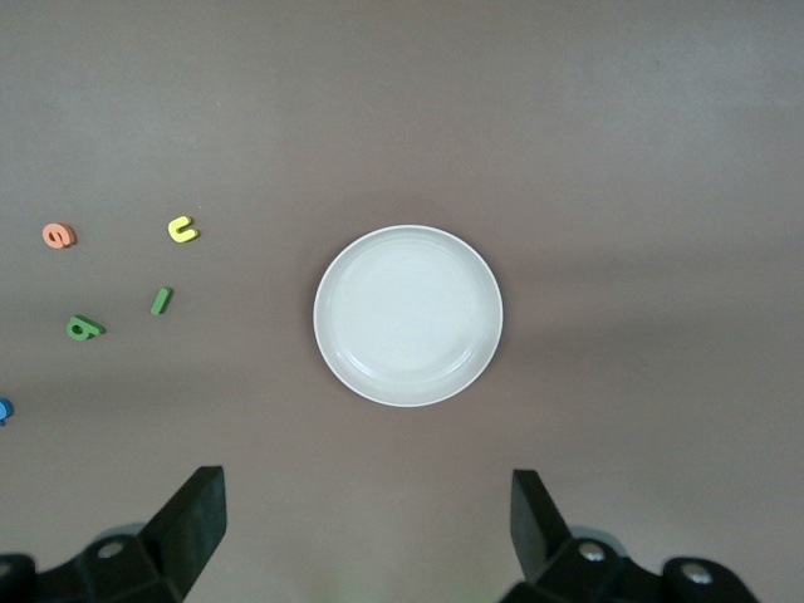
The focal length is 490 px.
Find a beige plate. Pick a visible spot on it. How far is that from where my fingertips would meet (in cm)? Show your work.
Where the fingertips would meet: pixel (373, 480), depth ≈ 16.4 cm
Beige plate: pixel (407, 315), depth ≈ 52.9 cm
Forward = object depth − fingertip depth = 52.9 − 16.4 = 36.5 cm
Right of the fingertips ≈ 1.4 cm
Down from the fingertips ≈ -4.6 cm
Distance = √(forward² + right² + down²) = √(36.5² + 1.4² + (-4.6)²) = 36.8 cm
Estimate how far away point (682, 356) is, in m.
0.550
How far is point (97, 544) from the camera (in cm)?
10.6
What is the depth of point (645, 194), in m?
0.504
